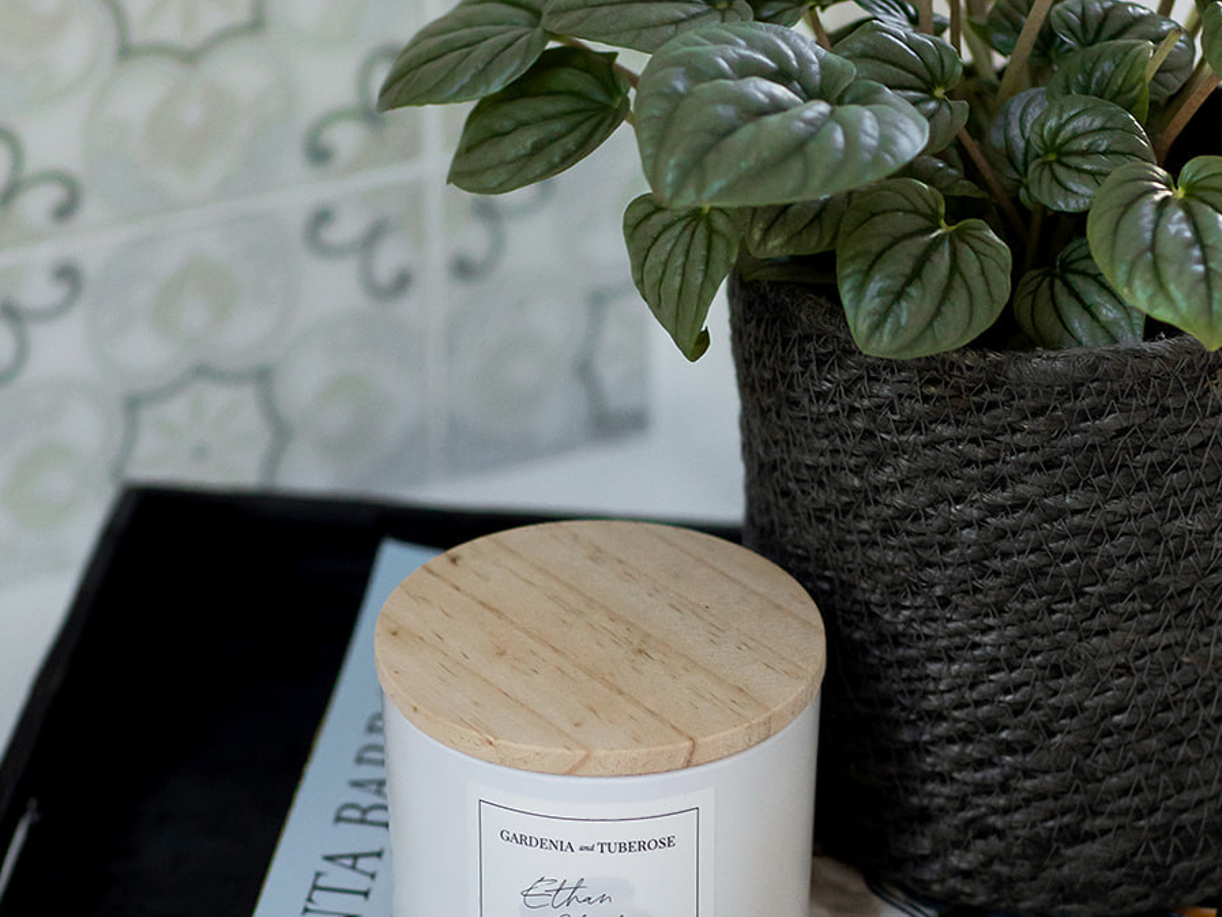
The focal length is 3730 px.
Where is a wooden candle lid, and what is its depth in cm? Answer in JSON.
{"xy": [598, 649], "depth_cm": 85.3}
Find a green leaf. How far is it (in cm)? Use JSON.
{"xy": [766, 119], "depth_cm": 75.4}
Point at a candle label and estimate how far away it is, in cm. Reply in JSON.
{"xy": [598, 910], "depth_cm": 82.6}
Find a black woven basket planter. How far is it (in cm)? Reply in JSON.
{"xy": [1079, 593], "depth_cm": 84.5}
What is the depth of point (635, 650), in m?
0.852
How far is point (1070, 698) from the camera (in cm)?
86.0
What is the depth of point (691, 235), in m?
0.809
